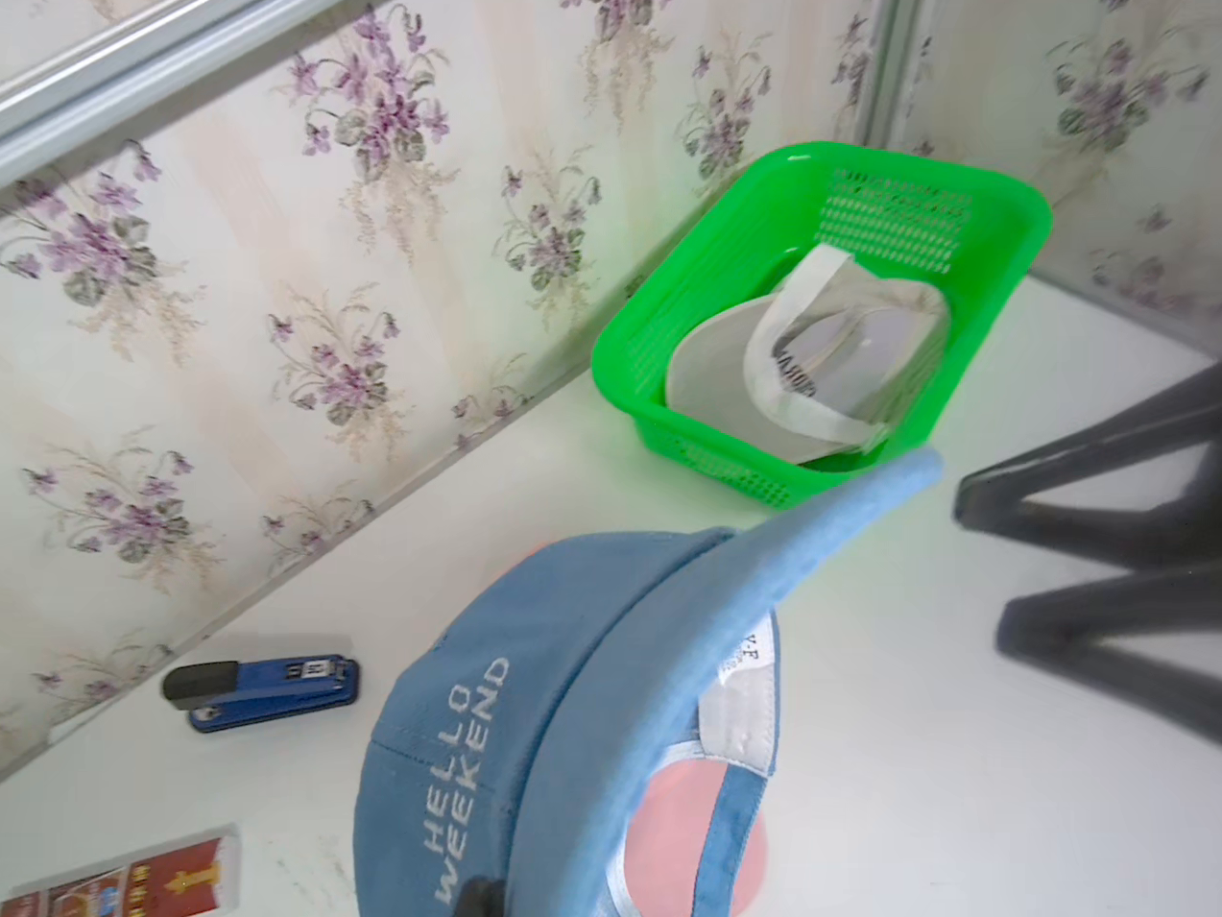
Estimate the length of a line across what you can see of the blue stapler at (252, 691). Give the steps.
Actual size: about 14.9 cm
Edge pixels: (170, 702), (359, 677)
Size in the image = sqrt((359 - 170)^2 + (702 - 677)^2) = 191 px
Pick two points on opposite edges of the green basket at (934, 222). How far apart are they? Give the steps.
Actual size: about 27.3 cm
Edge pixels: (692, 229), (956, 387)
Size in the image = sqrt((956 - 692)^2 + (387 - 229)^2) = 308 px
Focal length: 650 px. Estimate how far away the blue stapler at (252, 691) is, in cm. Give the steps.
Distance = focal length * actual size / size in the image = 650 * 14.9 / 191 = 50.7 cm
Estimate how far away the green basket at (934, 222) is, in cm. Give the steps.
Distance = focal length * actual size / size in the image = 650 * 27.3 / 308 = 57.6 cm
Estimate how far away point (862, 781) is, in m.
0.441
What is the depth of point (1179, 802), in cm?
39.9
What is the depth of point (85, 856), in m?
0.529
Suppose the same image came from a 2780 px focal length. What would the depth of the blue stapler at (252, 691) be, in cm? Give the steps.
Distance = focal length * actual size / size in the image = 2780 * 14.9 / 191 = 216.9 cm
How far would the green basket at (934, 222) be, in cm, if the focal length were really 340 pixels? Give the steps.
Distance = focal length * actual size / size in the image = 340 * 27.3 / 308 = 30.1 cm
